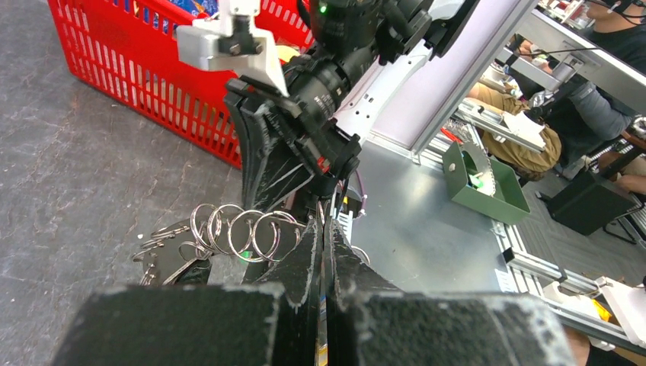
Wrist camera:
- Between pixel (251, 116) and pixel (578, 145), what's closest to the camera?
- pixel (251, 116)
- Please tell me whether pixel (618, 212) or pixel (228, 117) is farther from the camera.
- pixel (618, 212)
- Depth reading at pixel (238, 46)?
- about 8.2 inches
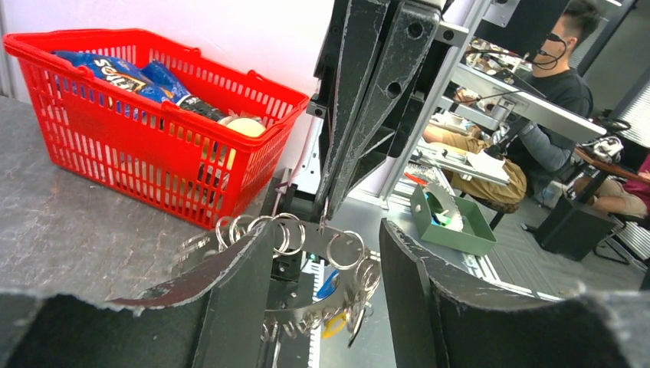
- Between pixel (246, 275) and pixel (617, 33), what's closest to the camera?
- pixel (246, 275)
- Please tell me whether pixel (441, 165) or pixel (110, 290) is farther from the camera.
- pixel (441, 165)
- Depth reading at pixel (477, 70)?
- about 35.2 inches
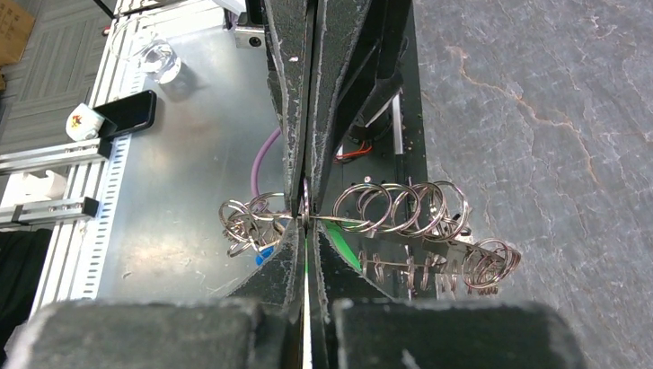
- Between pixel (100, 51) and pixel (528, 149), what's closest to the camera?
- pixel (528, 149)
- Please tell me whether pixel (560, 264) or pixel (154, 287) is farther from the camera.
- pixel (154, 287)
- Depth reading at pixel (207, 68)?
- about 26.7 inches
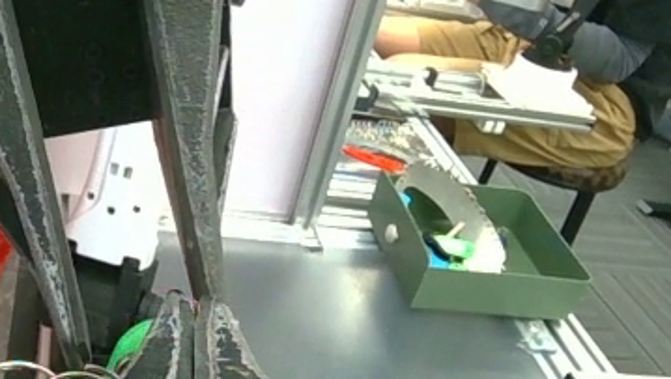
- Between pixel (471, 42) and pixel (139, 364), what's closest to the camera?
- pixel (139, 364)
- Please tell me whether pixel (636, 357) or pixel (187, 60) is farther from the camera.
- pixel (636, 357)
- Depth reading at pixel (597, 376)?
- about 32.7 inches
